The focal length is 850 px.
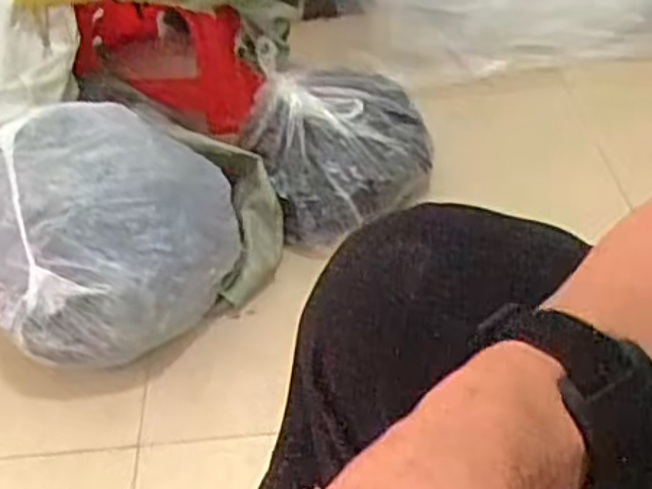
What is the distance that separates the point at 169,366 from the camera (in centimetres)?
94.2

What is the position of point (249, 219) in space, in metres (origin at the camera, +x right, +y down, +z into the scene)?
(-0.094, -0.031, 1.040)

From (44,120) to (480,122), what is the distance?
2.197 ft

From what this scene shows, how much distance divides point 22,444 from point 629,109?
959 millimetres

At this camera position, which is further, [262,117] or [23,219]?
[262,117]

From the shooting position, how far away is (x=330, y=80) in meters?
1.092

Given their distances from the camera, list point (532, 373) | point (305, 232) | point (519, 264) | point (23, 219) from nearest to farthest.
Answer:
point (532, 373), point (519, 264), point (23, 219), point (305, 232)

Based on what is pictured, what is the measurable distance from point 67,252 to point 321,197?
1.055 ft

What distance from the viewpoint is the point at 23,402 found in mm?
924

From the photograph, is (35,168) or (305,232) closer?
(35,168)

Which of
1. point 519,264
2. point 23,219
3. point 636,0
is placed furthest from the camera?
point 636,0

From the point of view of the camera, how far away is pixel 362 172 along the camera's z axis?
105.6 cm

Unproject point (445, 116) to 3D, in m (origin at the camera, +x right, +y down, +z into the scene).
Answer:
(0.188, -0.201, 1.333)

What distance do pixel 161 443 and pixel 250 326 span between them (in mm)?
181

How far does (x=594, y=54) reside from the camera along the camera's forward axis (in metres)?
1.282

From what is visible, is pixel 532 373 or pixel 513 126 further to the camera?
pixel 513 126

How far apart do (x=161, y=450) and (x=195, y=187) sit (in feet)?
0.979

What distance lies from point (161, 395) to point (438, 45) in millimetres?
713

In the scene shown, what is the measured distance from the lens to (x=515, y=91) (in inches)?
51.52

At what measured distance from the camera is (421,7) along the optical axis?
128.9 centimetres

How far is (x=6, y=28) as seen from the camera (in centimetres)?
119.6

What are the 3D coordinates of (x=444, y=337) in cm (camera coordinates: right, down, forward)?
(6.0, 4.7, 43.0)

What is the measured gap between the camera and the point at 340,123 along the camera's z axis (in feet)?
3.532
